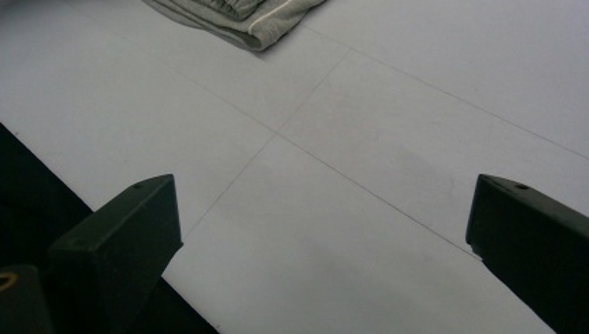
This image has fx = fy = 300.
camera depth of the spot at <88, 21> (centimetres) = 26.5
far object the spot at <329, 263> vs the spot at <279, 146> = spot at <279, 146>
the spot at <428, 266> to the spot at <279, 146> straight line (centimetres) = 11.1
